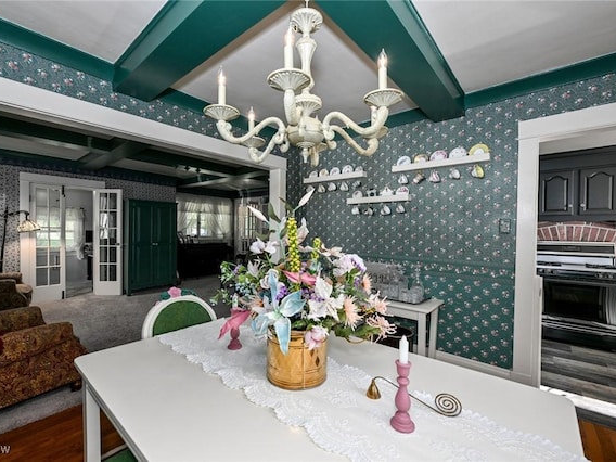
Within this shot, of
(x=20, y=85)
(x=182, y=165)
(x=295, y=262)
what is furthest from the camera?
(x=182, y=165)

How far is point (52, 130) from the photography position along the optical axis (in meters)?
3.45

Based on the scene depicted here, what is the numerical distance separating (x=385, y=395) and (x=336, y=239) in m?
2.58

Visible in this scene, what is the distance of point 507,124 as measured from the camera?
2.52 meters

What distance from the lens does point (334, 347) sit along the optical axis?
147 cm

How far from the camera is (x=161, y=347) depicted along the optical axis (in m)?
1.44

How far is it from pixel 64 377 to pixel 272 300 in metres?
2.35

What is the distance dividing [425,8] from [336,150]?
1.99 meters

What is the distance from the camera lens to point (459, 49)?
1.97 metres

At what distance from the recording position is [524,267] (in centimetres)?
243

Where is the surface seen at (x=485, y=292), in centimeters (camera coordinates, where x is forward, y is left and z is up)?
(263, -147, -51)

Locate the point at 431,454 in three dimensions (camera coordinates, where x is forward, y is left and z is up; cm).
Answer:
(77, -30, -55)

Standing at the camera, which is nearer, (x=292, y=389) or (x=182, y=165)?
(x=292, y=389)

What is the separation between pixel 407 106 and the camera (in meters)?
2.89

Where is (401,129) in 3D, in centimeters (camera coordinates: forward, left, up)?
(306, -91, 99)

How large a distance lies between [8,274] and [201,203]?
4.54 m

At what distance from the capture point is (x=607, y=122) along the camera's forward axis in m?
2.11

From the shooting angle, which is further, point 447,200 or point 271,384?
point 447,200

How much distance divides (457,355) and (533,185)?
153 centimetres

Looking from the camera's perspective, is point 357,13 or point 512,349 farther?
point 512,349

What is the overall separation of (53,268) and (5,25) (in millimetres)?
4761

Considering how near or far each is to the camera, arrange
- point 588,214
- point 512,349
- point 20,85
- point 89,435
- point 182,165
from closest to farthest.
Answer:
1. point 89,435
2. point 20,85
3. point 512,349
4. point 588,214
5. point 182,165

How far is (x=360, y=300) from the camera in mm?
1095
